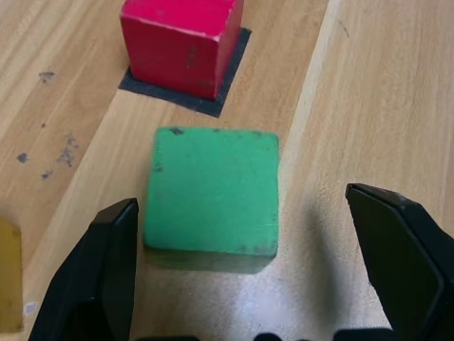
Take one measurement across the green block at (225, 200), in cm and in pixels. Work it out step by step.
Real span ~ 4.1 cm
Endpoints: (145, 195), (279, 204)
Span in the image = sqrt((279 - 145)**2 + (204 - 195)**2) = 134 px
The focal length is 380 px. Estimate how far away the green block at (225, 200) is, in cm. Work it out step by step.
Depth = focal length * real span / span in the image = 380 * 4.1 / 134 = 11.6 cm
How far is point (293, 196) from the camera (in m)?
0.156
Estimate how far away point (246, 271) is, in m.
0.138
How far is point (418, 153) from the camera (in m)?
0.164
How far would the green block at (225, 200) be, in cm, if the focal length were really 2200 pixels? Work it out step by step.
Depth = focal length * real span / span in the image = 2200 * 4.1 / 134 = 67.3 cm
